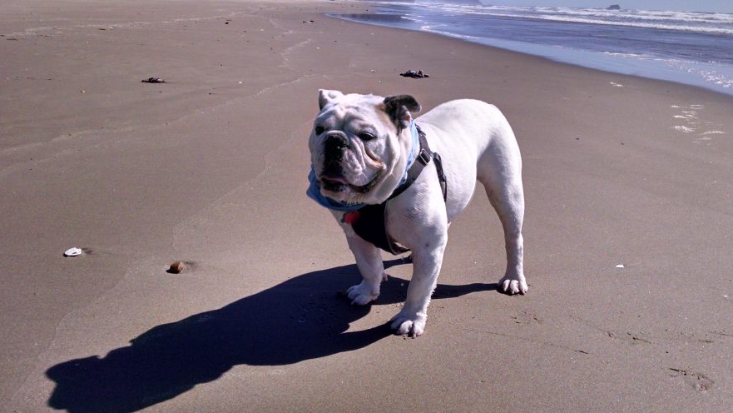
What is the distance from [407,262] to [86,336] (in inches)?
81.9

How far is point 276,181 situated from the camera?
15.8ft

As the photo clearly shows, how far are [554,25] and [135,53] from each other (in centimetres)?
2494

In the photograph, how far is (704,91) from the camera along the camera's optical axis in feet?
30.4

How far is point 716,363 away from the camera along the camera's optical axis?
2636 millimetres

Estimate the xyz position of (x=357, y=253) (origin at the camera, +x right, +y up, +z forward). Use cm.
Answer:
(-5, -28, 311)

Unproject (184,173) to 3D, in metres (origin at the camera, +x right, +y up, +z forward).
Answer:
(-1.66, 0.30, 4.83)

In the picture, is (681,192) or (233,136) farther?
(233,136)

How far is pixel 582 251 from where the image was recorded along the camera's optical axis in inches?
151

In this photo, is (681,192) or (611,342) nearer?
(611,342)

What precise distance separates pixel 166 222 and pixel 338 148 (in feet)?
7.05

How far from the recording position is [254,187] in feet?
15.3

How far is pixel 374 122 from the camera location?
240cm

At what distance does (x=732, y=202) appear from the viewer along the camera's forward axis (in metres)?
4.57

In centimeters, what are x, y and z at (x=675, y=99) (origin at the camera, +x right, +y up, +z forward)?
(512, 177, 857)

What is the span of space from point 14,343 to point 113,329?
0.43 meters

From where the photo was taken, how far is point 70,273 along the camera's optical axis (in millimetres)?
3222

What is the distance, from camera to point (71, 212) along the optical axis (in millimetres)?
3983

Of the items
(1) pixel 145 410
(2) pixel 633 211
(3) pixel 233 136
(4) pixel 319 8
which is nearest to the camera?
(1) pixel 145 410

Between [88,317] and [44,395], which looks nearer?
[44,395]

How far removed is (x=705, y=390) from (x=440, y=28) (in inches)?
905

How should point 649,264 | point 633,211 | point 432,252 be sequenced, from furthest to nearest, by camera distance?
point 633,211 → point 649,264 → point 432,252

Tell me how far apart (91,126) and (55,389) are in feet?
14.0
